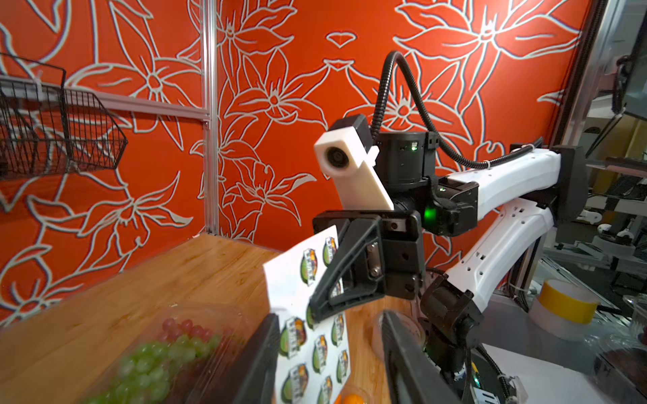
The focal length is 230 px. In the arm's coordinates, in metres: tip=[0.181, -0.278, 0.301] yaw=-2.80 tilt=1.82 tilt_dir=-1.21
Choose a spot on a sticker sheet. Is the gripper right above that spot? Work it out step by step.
Sticker sheet: at (290, 290)
Spot straight below the gripper: below the picture
Offset right in the picture ≈ -0.021 m
Offset up in the picture ≈ 0.039 m
Picture right, in the arm's axes = (cos(yaw), sin(yaw)) = (cos(-2.80), sin(-2.80)) = (-0.942, -0.335)
Picture up, in the arm's axes = (-sin(yaw), cos(yaw)) = (0.335, -0.942)
Move = offset right × picture right + offset up × picture up = -0.021 × (-0.942, -0.335) + 0.039 × (0.335, -0.942) = (0.033, -0.030) m
Goal = tip + move = (0.181, -0.278) + (0.033, -0.030) = (0.214, -0.308) m
Distance to move = √(0.033² + (-0.030)²) = 0.045 m
Lined up (within 0.02 m)? 0.045 ≥ 0.02, so no
